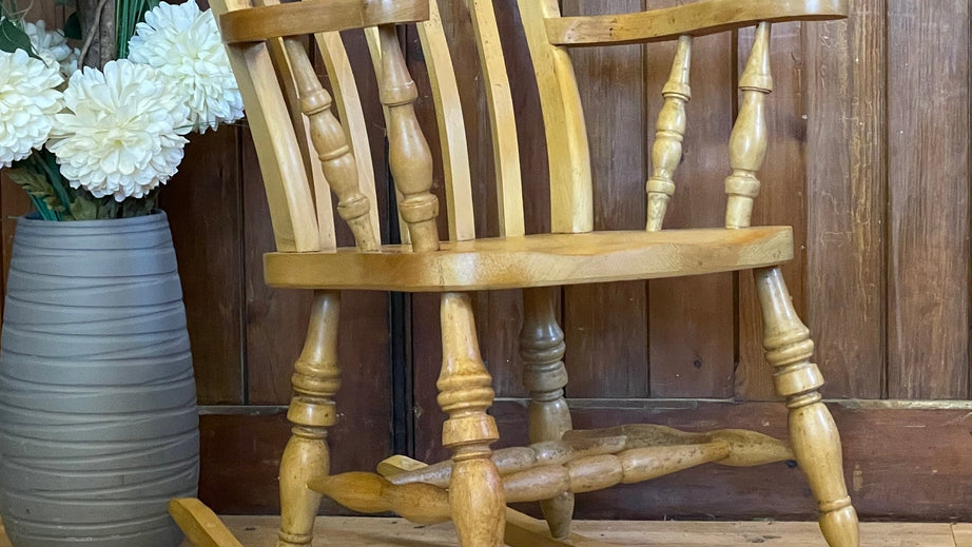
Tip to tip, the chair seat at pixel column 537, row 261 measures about 0.5 meters.
